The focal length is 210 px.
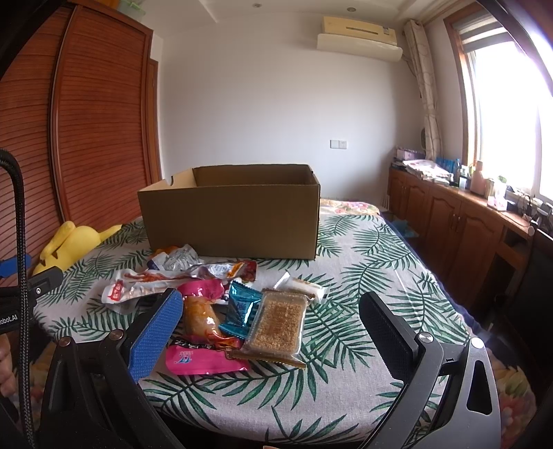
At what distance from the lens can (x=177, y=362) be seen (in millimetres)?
147

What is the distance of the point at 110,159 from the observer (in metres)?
0.848

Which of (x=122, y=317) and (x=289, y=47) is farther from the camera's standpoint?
(x=289, y=47)

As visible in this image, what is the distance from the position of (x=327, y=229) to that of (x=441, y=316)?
29.5 centimetres

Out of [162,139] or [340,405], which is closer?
[340,405]

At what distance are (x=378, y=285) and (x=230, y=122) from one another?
2.131 m

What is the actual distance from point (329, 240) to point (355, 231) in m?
0.077

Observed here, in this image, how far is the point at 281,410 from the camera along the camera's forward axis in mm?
127

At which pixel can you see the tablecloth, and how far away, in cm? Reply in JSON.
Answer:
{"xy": [363, 263], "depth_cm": 32.4}

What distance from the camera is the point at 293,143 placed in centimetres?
200.8

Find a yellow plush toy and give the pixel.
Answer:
(73, 242)

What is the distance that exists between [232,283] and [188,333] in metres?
0.078

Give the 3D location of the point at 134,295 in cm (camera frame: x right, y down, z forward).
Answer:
(-17.2, 8.4, 22.0)

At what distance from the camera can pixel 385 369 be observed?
5.90 inches

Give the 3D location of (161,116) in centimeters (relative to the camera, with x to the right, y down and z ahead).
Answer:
(-124.5, -128.6, 194.8)

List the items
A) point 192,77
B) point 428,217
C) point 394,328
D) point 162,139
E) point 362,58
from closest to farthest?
1. point 394,328
2. point 428,217
3. point 362,58
4. point 192,77
5. point 162,139

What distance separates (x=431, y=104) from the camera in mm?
1290

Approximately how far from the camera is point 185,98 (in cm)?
186.4

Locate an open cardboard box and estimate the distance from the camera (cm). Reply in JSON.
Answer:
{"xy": [235, 221], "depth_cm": 32.1}

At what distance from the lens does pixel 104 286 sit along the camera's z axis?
10.30 inches

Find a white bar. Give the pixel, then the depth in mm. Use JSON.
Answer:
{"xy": [304, 287], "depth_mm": 251}

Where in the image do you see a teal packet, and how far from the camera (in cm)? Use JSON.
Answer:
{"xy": [242, 307], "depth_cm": 21.4}
